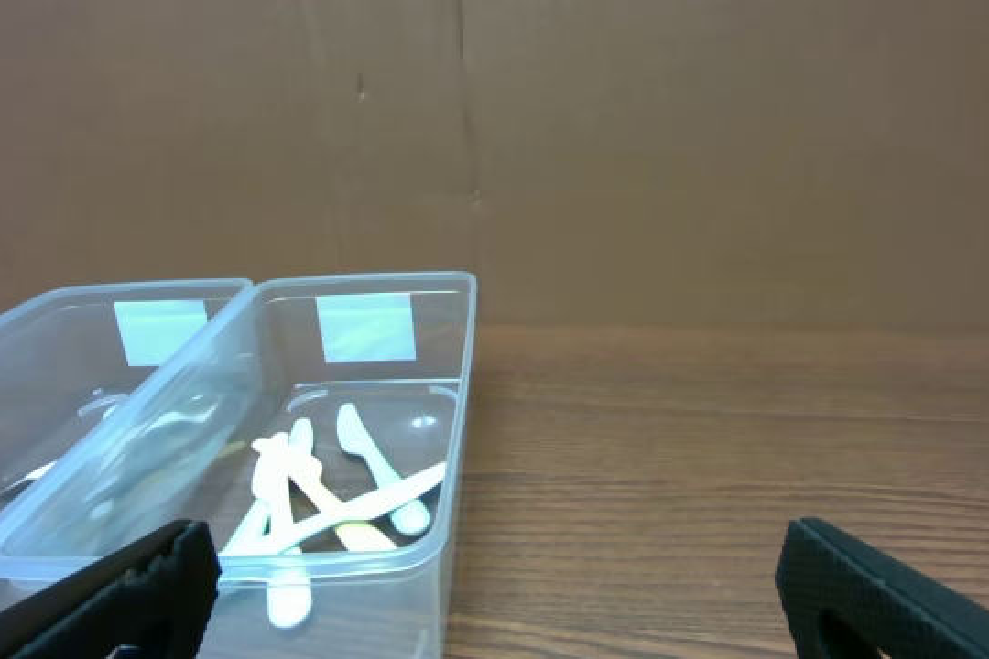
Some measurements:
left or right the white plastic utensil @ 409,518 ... Left.
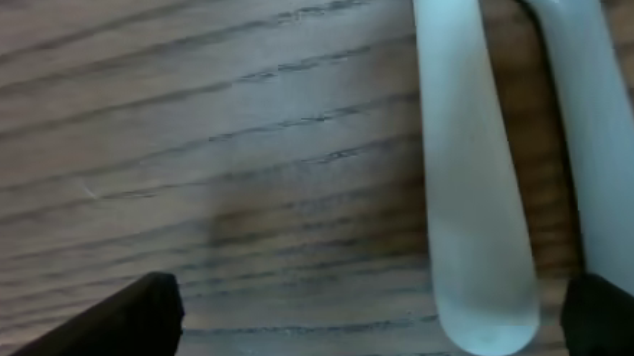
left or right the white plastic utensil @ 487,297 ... Right.
